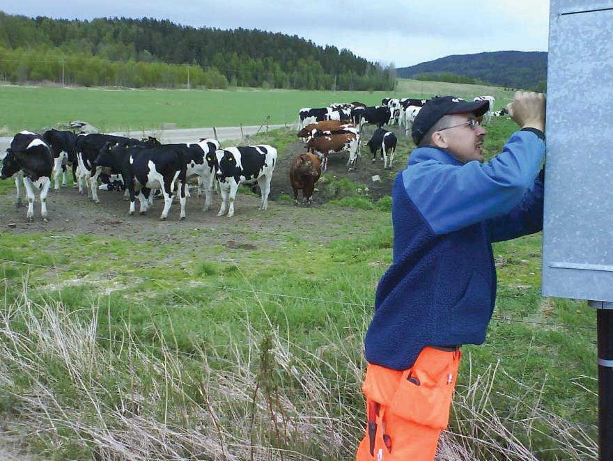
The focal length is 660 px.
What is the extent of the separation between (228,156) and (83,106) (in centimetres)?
3902

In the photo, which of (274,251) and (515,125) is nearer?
(274,251)

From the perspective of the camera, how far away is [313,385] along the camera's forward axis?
4067 millimetres

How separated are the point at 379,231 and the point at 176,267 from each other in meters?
4.54

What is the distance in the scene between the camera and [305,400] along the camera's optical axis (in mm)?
4153

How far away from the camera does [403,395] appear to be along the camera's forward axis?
258 cm

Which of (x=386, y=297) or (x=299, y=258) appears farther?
(x=299, y=258)

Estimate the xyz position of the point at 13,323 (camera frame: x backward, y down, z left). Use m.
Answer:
(-5.58, 0.79, 2.50)

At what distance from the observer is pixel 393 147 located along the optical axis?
23.6m

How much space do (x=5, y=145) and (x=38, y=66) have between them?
52764 mm

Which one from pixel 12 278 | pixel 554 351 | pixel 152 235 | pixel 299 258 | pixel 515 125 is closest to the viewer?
pixel 554 351

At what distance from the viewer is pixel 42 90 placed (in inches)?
2484

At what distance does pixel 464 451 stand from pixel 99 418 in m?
2.18

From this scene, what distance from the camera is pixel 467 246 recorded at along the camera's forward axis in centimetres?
266

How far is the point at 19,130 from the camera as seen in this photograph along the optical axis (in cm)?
3022

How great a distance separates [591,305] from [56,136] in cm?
1732

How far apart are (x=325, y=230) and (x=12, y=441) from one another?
367 inches

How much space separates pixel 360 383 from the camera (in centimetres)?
420

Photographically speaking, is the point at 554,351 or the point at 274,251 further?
the point at 274,251

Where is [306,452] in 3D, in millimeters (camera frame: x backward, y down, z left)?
(-3654, 1234, -2)

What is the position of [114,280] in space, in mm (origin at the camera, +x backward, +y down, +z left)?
(-8081, 613, 2363)

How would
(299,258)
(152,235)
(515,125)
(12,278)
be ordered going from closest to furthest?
(12,278), (299,258), (152,235), (515,125)

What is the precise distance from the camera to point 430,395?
2.55 m
